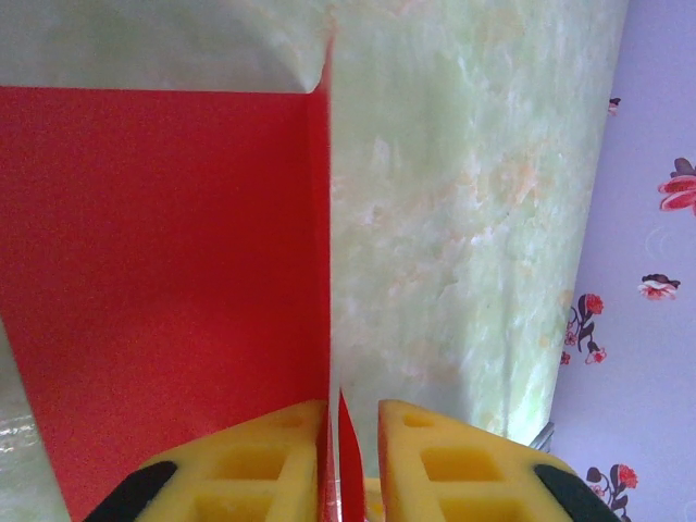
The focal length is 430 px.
How far off is the paper at pixel (163, 272) from whoever took this picture? (Unit: mm) Number only.
=> 113
Which is further into the scene, the spot at pixel (269, 243) or the spot at pixel (28, 498)?
=> spot at pixel (269, 243)
How far away from the viewer does the spot at pixel (131, 150) sit? (Unit: mm) Number only.
=> 103
How far into the scene is the spot at pixel (481, 166), counting from the camera? (Unit: mm) Number only.
=> 274
Which is at less depth: the spot at pixel (230, 162) or the spot at pixel (521, 156)?
=> spot at pixel (230, 162)
